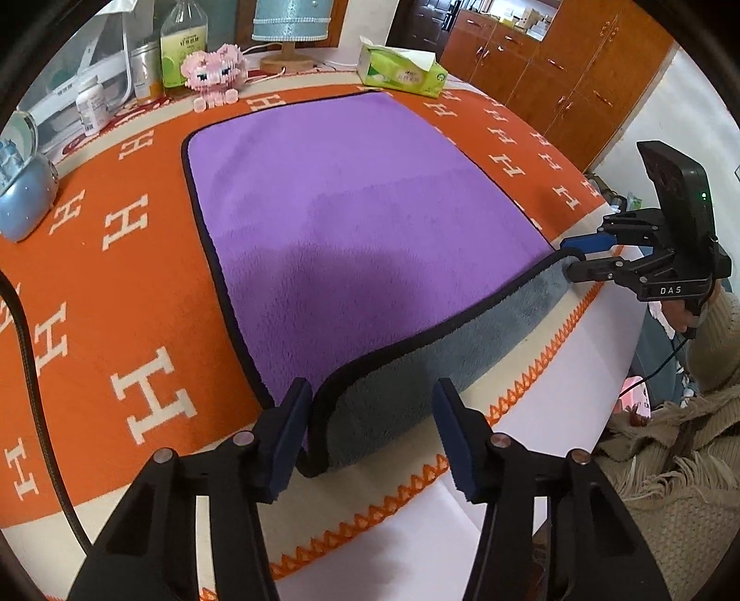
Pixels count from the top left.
distance camera the grey underside at (409, 393)
about 13.4 cm
distance camera the surface at (587, 259)
about 24.8 cm
distance camera the surface at (322, 523)
about 11.3 cm
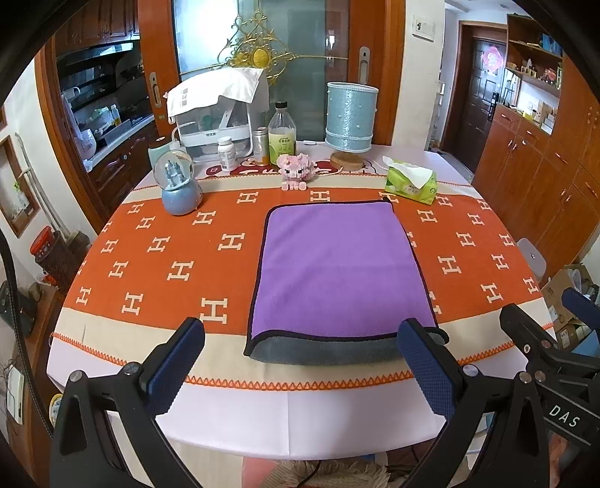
distance camera the purple towel at (338, 270)
about 38.3 cm
distance camera the surface at (281, 374)
about 27.6 cm
distance camera the surface at (308, 398)
about 25.5 cm
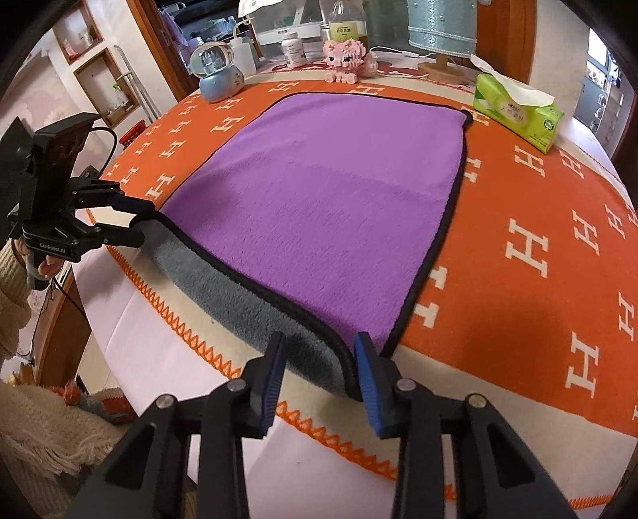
distance camera the surface at (332, 381)
about 11.9 cm
distance camera the surface at (513, 264)
about 14.6 cm
distance camera the surface at (355, 440)
about 11.9 cm
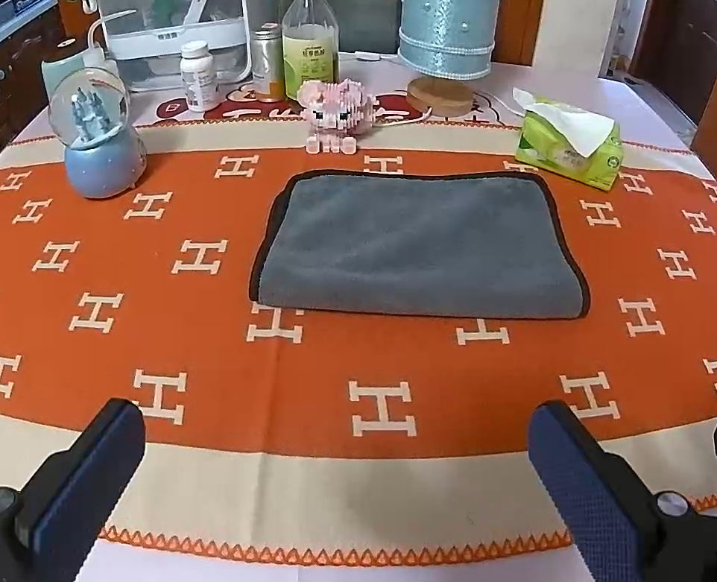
distance camera the surface at (80, 341)
about 35.4 cm
distance camera the glittery blue lamp at (450, 8)
about 47.9 cm
distance camera the surface at (689, 114)
about 232.1 cm
